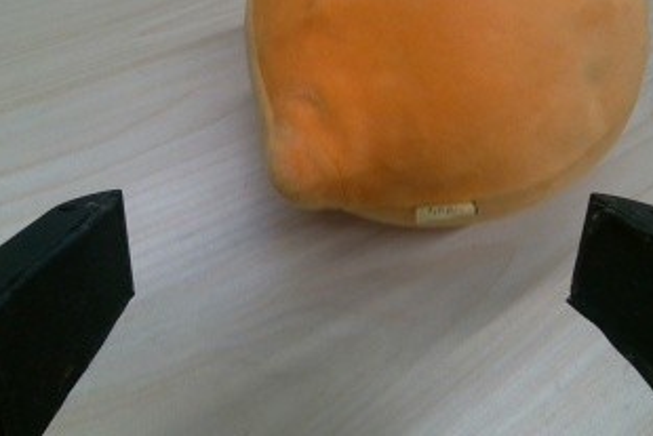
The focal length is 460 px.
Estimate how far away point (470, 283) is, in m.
0.187
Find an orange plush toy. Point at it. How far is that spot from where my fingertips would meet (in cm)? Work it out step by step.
Where the fingertips would meet: pixel (348, 213), depth ≈ 11.4 cm
Orange plush toy: pixel (447, 43), depth ≈ 12.6 cm
Ahead = object depth - fingertip depth = 12.6 - 11.4 = 1.2 cm
Right of the fingertips ≈ 2.9 cm
Down from the fingertips ≈ -4.6 cm
Total distance = √(ahead² + right² + down²) = √(1.2² + 2.9² + (-4.6)²) = 5.6 cm
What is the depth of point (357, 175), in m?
0.135
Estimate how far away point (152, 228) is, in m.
0.189
